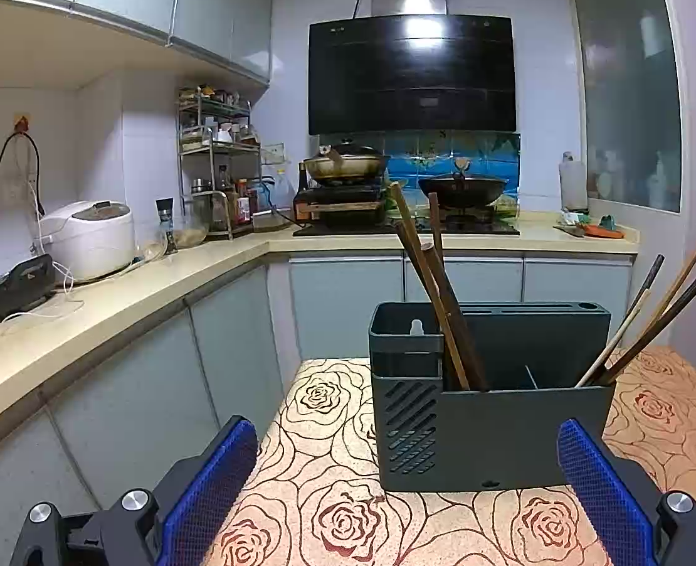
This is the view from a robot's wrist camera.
Q: Between the spot at (313, 27) and the spot at (174, 259), which is nearer the lens? Tell me briefly.
A: The spot at (174, 259) is closest.
Q: Depth to the spot at (573, 147), please. Use inches. Tell me briefly.
A: Roughly 56.1 in from the viewpoint.
Q: From this vantage point, how far off is the spot at (595, 160) in inches? Tell me briefly.
A: Around 51.6 in.
Q: Along the viewing direction, how far away is the spot at (155, 534) in inches? Tell me briefly.
A: That's 2.4 in.
Q: I want to know how far the spot at (379, 350) is from the camera. Use inches. Tell me briefly.
A: Estimated at 11.4 in.
Q: Determine whether the spot at (551, 473) is positioned at a distance of less than 6 in from the camera.
A: No.
